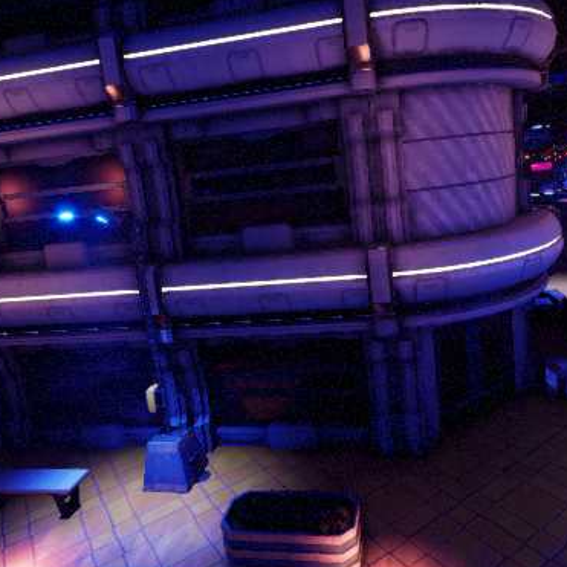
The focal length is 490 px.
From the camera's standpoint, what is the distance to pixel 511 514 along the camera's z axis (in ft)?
28.7

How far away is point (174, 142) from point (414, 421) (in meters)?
8.04

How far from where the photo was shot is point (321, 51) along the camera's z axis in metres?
8.54

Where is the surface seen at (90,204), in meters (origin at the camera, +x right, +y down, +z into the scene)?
(-4.55, -1.95, 11.90)

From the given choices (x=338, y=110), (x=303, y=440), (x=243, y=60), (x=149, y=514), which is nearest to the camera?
(x=243, y=60)

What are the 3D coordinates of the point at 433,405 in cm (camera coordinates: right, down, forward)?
(337, 268, 1096)

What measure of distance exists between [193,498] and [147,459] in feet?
4.32

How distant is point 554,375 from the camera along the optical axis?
12.1m

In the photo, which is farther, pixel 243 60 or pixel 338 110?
pixel 338 110

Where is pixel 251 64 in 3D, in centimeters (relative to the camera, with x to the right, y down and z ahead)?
(-59, -414, 895)

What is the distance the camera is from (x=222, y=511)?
33.2 feet

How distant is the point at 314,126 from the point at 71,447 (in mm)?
10239

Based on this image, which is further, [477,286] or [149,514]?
[149,514]

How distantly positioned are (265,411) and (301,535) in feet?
14.2

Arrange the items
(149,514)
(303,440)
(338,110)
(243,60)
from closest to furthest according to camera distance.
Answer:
(243,60), (338,110), (149,514), (303,440)

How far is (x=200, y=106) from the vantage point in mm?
9635

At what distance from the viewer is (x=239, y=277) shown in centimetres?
1005

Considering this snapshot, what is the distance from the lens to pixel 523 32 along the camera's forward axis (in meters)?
8.68

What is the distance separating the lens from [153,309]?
1058 centimetres

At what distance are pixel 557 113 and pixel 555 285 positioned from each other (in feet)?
24.5

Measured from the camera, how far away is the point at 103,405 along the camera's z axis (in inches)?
523

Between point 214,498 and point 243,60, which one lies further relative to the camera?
point 214,498

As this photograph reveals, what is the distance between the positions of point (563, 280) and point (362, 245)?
53.2 feet
